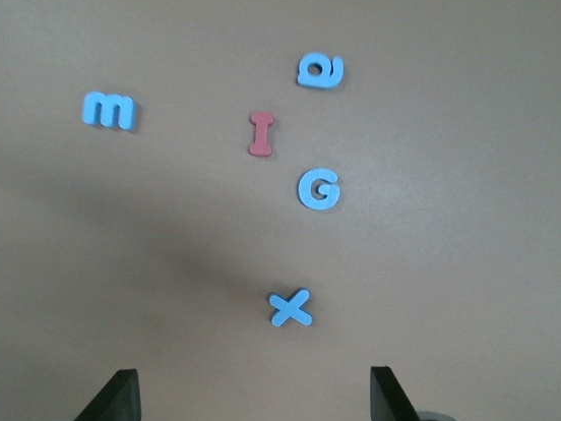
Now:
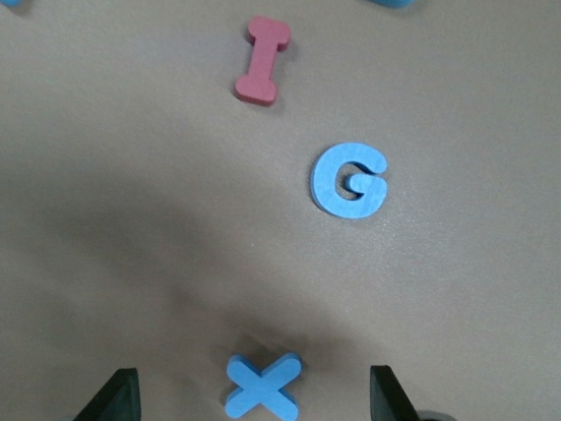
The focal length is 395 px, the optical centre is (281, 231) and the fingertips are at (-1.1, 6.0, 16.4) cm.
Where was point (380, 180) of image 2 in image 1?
[335, 186]
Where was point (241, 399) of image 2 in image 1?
[279, 315]
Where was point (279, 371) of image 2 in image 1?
[297, 298]
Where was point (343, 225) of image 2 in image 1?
[319, 213]
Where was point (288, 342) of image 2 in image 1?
[299, 281]
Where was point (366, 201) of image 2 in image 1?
[329, 199]
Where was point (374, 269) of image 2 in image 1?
[342, 236]
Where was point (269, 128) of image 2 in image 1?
[271, 168]
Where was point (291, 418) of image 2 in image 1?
[308, 323]
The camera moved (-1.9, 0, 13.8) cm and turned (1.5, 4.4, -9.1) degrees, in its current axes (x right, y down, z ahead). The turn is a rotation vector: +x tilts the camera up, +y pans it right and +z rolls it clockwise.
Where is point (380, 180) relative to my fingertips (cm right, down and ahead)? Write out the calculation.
In image 1: (335, 186)
Lens distortion: small
Corrected for the turn = (335, 186) rotated by (-1.5, -4.4, 9.1) degrees = (310, 203)
Parallax in x = 310 - 380 = -70 px
Pixels from centre = 310 - 281 = 29 px
Depth = (focal length · move right - pixels from centre · move ahead) / parallax = (395 · (-1.9) - 29 · 13.8) / (-70) = (-750.5 - 400.2) / (-70) = -1150.7 / (-70) = 16.4 cm
Right of the camera = (x - centre x) · depth / focal length = (380 - 281) · 16.4 / 395 = 4.1 cm
Down from the camera = (y - centre y) · depth / focal length = (180 - 231) · 16.4 / 395 = -2.1 cm
Offset = (right, down, depth) - fingertips = (4.1, -2.1, 16.4) - (-1.1, 6.0, 16.4) = (5.2, -8.1, 0.0) cm
Between the fingers? no
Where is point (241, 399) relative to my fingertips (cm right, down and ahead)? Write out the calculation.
In image 1: (279, 315)
Lens distortion: small
Corrected for the turn = (279, 315) rotated by (-1.5, -4.4, 9.1) degrees = (234, 322)
Parallax in y = 322 - 399 = -77 px
Pixels from centre = 322 - 231 = 91 px
Depth = (focal length · move down - pixels from centre · move ahead) / parallax = (395 · 0 - 91 · 13.8) / (-77) = (0 - 1255.8) / (-77) = -1255.8 / (-77) = 16.3 cm
Right of the camera = (x - centre x) · depth / focal length = (241 - 281) · 16.3 / 395 = -1.7 cm
Down from the camera = (y - centre y) · depth / focal length = (399 - 231) · 16.3 / 395 = 6.9 cm
Offset = (right, down, depth) - fingertips = (-1.7, 6.9, 16.3) - (-1.1, 6.0, 16.4) = (-0.6, 0.9, -0.1) cm
Between the fingers? maybe
